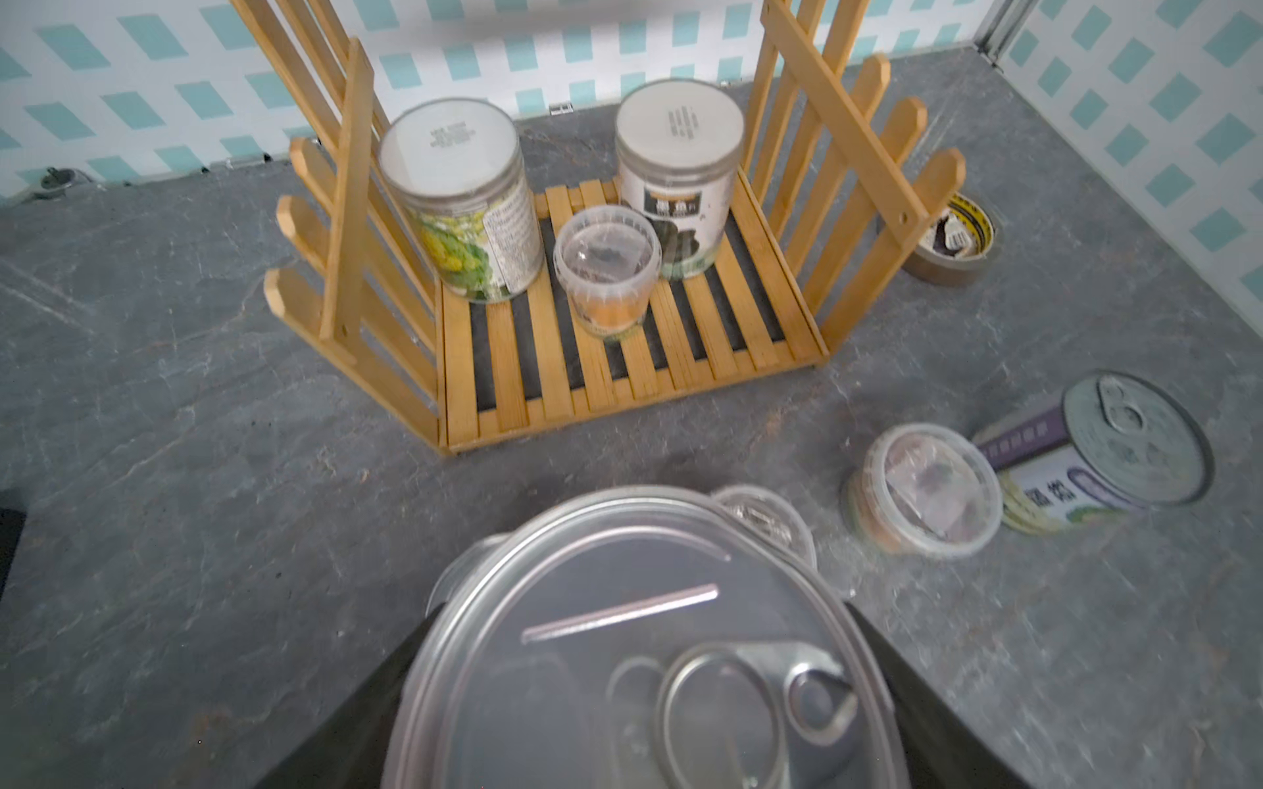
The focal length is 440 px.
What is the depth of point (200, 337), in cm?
35.0
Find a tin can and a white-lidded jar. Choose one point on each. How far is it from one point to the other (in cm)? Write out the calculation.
Tin can: pixel (1102, 455), depth ~ 23.5 cm
White-lidded jar: pixel (454, 168), depth ~ 26.3 cm
Gap in the image plane ~ 39.1 cm
Depth gap = 26.3 - 23.5 = 2.8 cm
Straight-line distance = sqrt(gap in the image plane**2 + depth gap**2) = sqrt(39.1**2 + 2.8**2) = 39.2 cm
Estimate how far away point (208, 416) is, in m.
0.32
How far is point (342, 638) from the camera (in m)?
0.26
